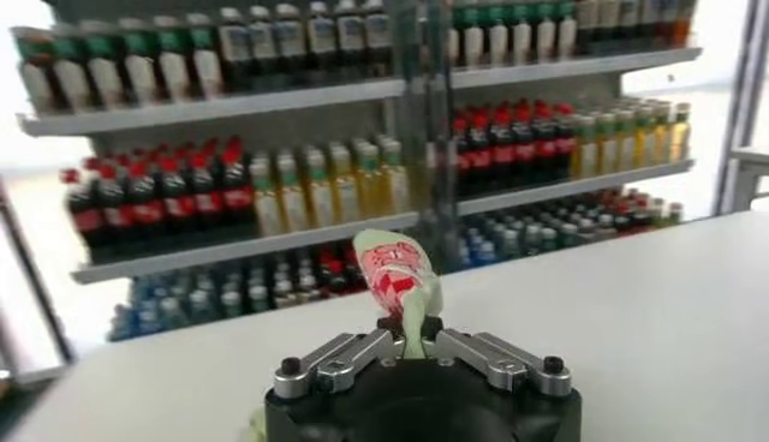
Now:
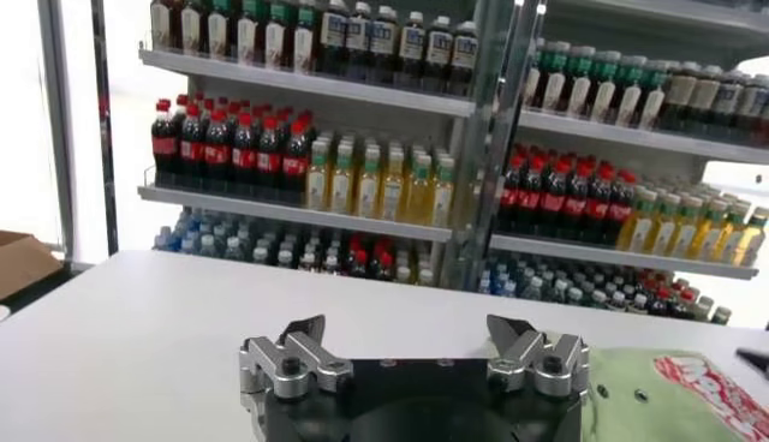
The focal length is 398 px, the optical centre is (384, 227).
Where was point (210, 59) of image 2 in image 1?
[109, 111]
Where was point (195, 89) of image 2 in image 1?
[102, 148]
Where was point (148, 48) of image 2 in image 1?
[31, 118]
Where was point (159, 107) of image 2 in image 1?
[65, 180]
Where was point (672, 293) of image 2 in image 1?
[628, 204]
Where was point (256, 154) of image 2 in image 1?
[194, 197]
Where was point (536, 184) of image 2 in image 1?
[484, 141]
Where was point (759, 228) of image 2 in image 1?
[684, 122]
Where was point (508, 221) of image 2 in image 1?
[468, 185]
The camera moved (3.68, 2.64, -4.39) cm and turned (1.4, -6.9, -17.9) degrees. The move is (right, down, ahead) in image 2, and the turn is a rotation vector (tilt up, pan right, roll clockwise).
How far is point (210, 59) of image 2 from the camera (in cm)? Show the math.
Match in image 1: (109, 111)
Lens distortion: small
Corrected for the turn = (109, 111) rotated by (-1.4, 6.9, 17.9) degrees = (218, 63)
Parallax in x = 218 − 210 = 8 px, too small to triangulate
Depth ≈ 103.0 cm
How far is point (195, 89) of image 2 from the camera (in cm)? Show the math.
Match in image 1: (102, 148)
Lens distortion: small
Corrected for the turn = (102, 148) rotated by (-1.4, 6.9, 17.9) degrees = (202, 93)
Parallax in x = 202 − 195 = 7 px, too small to triangulate
Depth ≈ 134.7 cm
